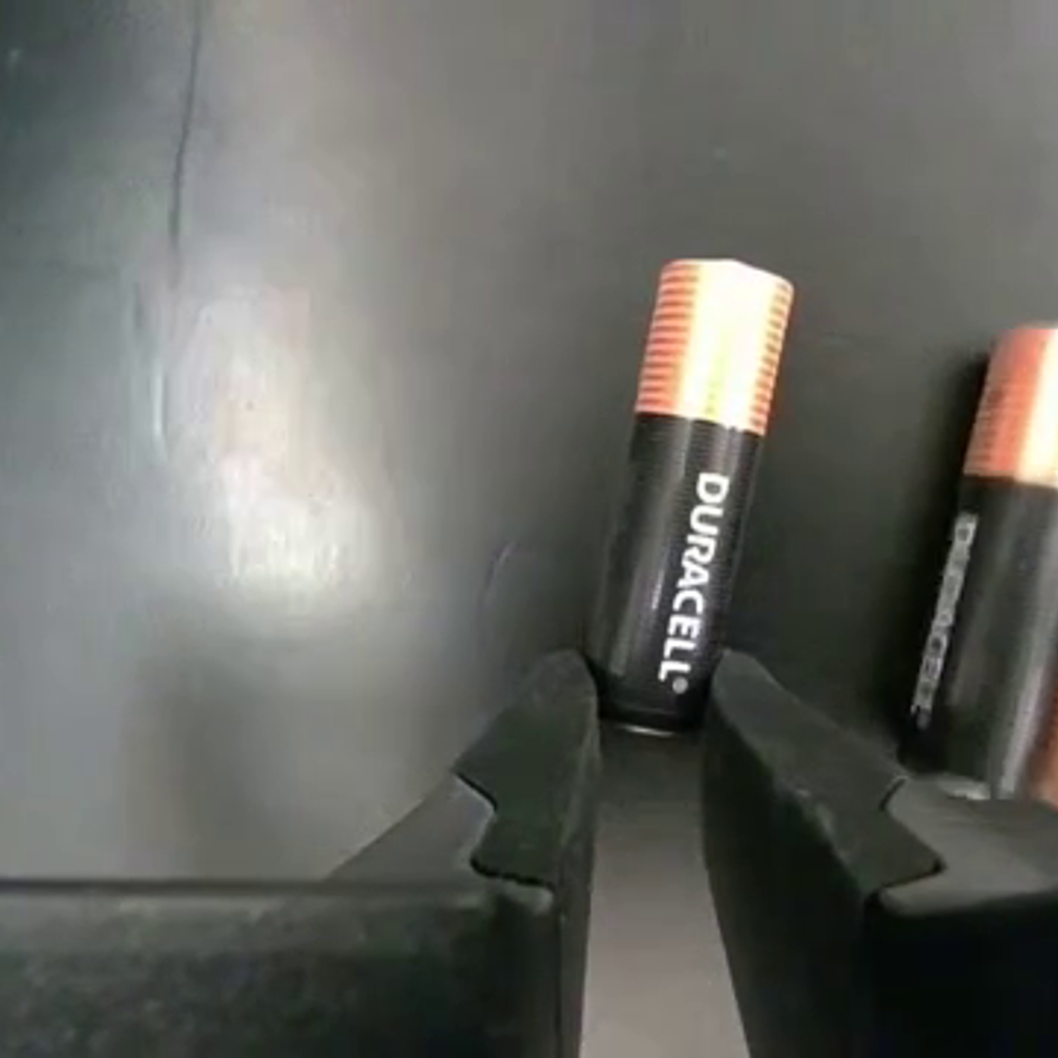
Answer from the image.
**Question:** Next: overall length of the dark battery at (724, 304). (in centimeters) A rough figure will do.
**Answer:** I make the dark battery at (724, 304) about 5 cm.

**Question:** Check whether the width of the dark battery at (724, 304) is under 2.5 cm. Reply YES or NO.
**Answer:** YES

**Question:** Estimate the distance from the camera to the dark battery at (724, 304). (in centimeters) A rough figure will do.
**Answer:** Its depth is about 10 cm.

